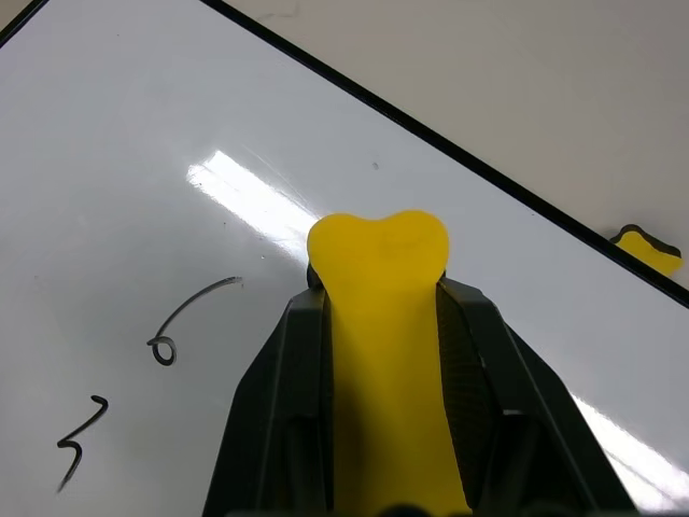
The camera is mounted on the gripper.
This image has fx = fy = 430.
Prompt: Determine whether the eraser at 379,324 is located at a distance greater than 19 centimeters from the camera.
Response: no

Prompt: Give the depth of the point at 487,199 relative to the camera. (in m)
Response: 0.14 meters, roughly.

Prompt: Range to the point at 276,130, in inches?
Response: Approximately 6 inches.

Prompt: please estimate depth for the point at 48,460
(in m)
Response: Looks like 0.12 meters.

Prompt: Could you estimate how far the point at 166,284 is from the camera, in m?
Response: Maybe 0.14 meters.

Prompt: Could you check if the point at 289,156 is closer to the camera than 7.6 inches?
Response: yes

